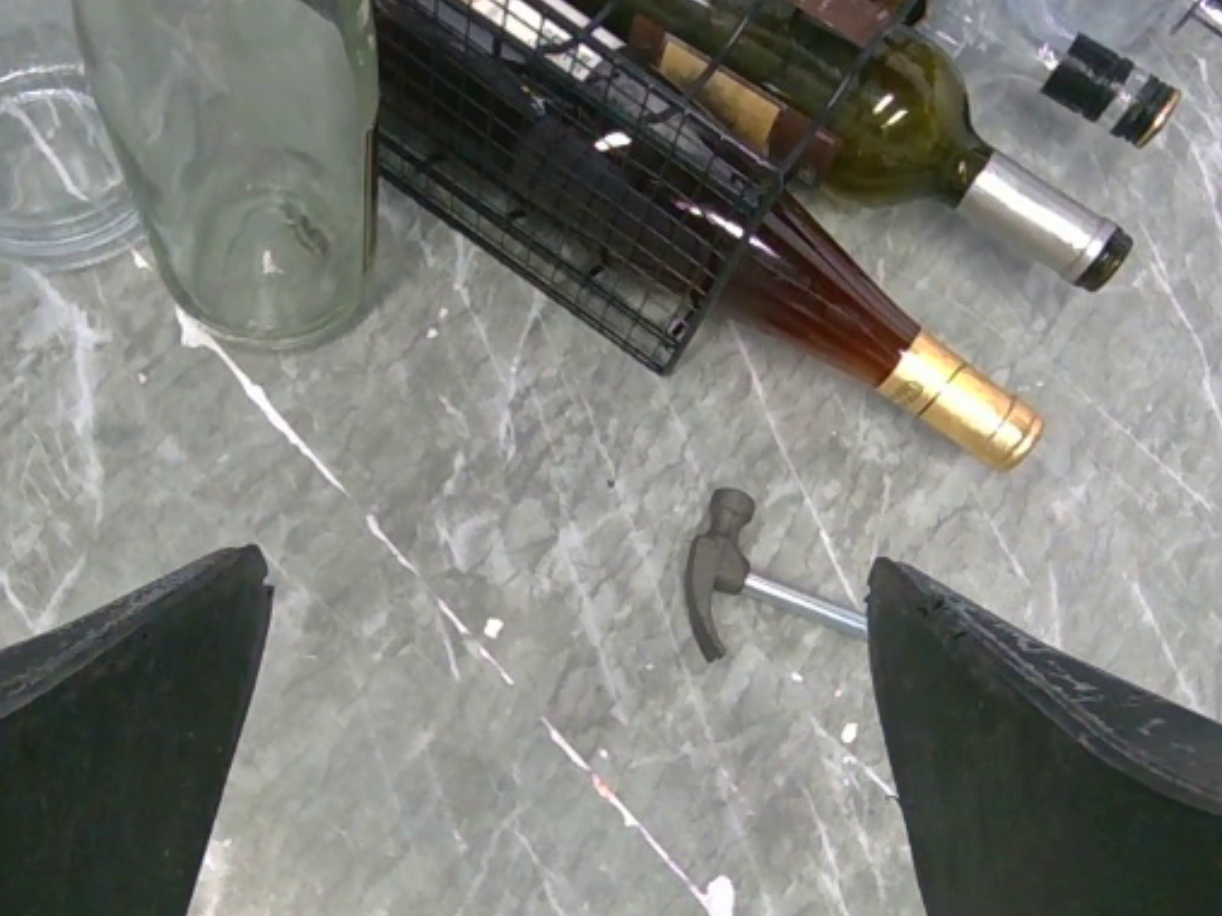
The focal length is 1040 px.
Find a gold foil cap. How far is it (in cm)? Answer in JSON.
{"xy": [938, 389], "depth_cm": 40.2}
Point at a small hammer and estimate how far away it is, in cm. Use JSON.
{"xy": [719, 572], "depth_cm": 39.6}
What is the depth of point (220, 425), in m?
0.39
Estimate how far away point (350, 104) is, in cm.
30.6
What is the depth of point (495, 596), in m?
0.39
